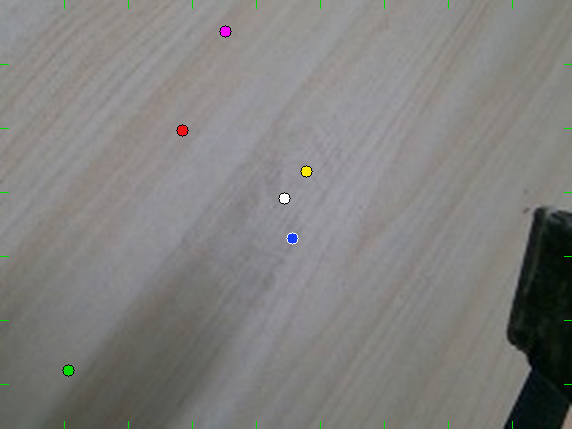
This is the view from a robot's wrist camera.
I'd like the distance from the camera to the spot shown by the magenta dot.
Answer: Close to 6 in.
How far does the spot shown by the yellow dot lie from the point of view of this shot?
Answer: The depth is 6 in.
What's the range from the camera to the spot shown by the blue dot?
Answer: 6 in from the camera.
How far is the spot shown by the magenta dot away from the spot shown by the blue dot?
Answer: Roughly 2 in.
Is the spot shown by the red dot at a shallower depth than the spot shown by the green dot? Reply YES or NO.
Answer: NO
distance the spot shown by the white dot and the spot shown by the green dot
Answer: I get 3 in.
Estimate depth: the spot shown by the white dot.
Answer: Close to 6 in.
